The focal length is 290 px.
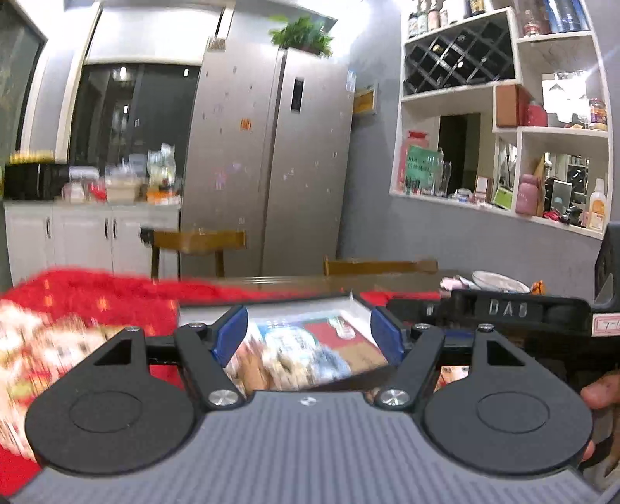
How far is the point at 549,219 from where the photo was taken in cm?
72.8

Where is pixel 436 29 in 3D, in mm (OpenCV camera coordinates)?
(636, -1081, 1064)

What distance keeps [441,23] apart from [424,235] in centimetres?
114.8

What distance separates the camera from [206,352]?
0.079 metres

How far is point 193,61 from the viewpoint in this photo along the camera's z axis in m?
1.825

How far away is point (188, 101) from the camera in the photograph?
193.2cm

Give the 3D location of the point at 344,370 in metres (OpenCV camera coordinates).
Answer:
(0.043, 0.161, 0.346)

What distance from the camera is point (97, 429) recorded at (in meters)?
0.038

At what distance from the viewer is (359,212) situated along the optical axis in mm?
1722

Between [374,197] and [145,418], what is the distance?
1639 mm

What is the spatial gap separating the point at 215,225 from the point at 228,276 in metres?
0.290

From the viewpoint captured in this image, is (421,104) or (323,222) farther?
(323,222)

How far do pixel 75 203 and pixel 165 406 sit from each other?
1.985 meters

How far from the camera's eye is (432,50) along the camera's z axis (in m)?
1.139

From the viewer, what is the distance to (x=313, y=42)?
152.5 cm

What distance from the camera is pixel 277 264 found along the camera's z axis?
1.657 metres

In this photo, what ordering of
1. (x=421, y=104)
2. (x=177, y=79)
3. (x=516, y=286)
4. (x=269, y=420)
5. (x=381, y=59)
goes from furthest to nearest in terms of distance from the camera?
(x=177, y=79)
(x=381, y=59)
(x=421, y=104)
(x=516, y=286)
(x=269, y=420)

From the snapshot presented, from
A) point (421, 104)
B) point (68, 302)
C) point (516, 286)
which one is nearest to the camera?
point (68, 302)

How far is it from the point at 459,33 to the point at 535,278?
1.128 m

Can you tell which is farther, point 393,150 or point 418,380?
point 393,150

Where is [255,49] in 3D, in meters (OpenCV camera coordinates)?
(-0.307, -1.069, 1.319)

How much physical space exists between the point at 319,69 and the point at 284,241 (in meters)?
1.051

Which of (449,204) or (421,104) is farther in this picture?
(421,104)
